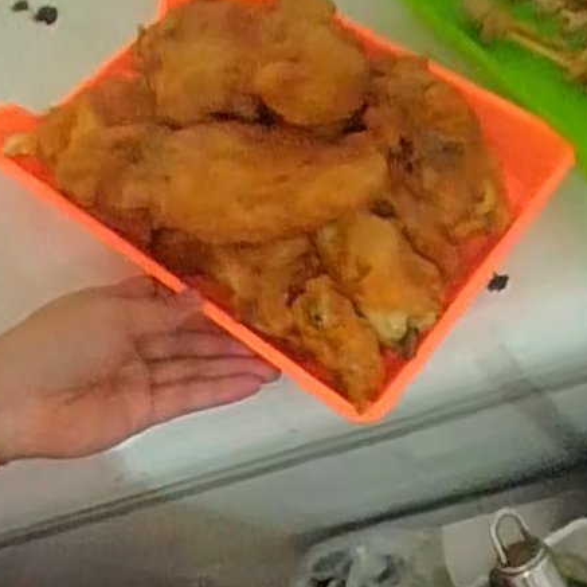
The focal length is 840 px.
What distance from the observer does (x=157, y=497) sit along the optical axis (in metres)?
0.489

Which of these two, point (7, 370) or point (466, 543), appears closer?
point (7, 370)

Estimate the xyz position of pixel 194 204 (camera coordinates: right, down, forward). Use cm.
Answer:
(-5.0, -4.5, 42.3)

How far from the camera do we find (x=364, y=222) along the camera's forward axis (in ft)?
1.411

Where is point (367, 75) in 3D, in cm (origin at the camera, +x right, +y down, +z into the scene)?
(4.0, -11.7, 45.2)

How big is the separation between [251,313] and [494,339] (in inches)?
5.60

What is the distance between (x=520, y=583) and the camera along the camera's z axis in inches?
10.37

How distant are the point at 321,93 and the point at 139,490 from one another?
0.795 ft

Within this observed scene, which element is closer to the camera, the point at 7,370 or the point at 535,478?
the point at 7,370

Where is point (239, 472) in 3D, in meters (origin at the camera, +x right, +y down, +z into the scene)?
(-0.031, 0.104, 0.489)

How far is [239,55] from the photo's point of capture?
443 mm

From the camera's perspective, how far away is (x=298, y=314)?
0.414 meters

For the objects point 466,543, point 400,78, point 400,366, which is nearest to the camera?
point 400,366

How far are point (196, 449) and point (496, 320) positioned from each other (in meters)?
0.182

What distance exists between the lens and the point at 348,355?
404mm

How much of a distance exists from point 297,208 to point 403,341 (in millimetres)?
85

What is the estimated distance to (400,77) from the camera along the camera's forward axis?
0.465 metres

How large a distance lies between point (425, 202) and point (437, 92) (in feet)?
0.192

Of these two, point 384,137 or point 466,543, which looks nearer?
point 384,137

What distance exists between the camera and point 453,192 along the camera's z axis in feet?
1.440

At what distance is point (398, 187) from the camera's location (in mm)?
447

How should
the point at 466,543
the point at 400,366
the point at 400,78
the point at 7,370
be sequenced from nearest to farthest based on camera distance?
the point at 7,370
the point at 400,366
the point at 400,78
the point at 466,543
